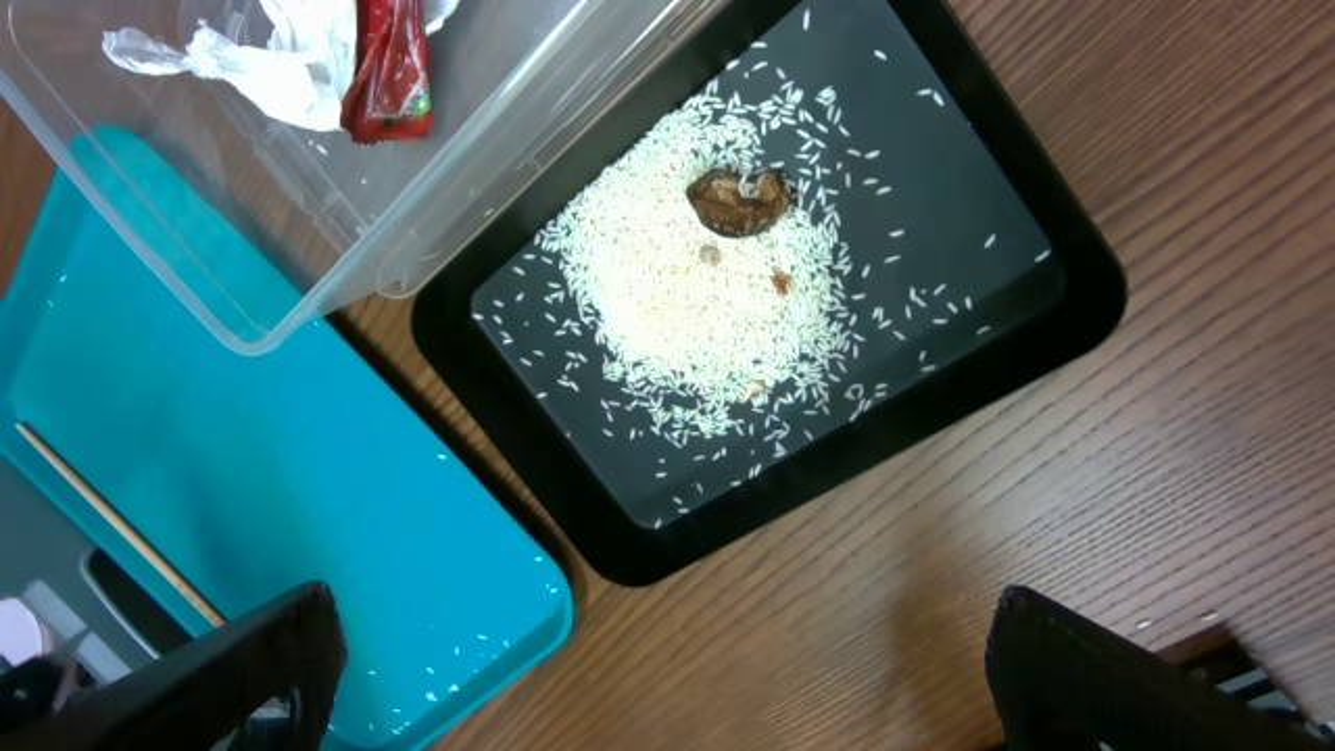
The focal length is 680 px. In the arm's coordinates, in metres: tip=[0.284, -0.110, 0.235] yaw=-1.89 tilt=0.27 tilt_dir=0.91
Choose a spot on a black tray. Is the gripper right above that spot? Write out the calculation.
Black tray: pixel (1046, 313)
Where the gripper would land: (795, 282)
Error right in the picture ≈ 0.108 m
Error up in the picture ≈ -0.007 m
Picture right, in the arm's axes = (cos(yaw), sin(yaw)) = (cos(-1.89), sin(-1.89)) = (-0.314, -0.949)
Picture up, in the arm's axes = (-sin(yaw), cos(yaw)) = (0.949, -0.314)
Move = error right × picture right + error up × picture up = 0.108 × (-0.314, -0.949) + (-0.007) × (0.949, -0.314) = (-0.041, -0.100) m
Goal = tip + move = (0.284, -0.110) + (-0.041, -0.100) = (0.243, -0.210) m
Distance to move = √((-0.041)² + (-0.100)²) = 0.108 m
Lined up (within 0.02 m)? 0.108 ≥ 0.02, so no
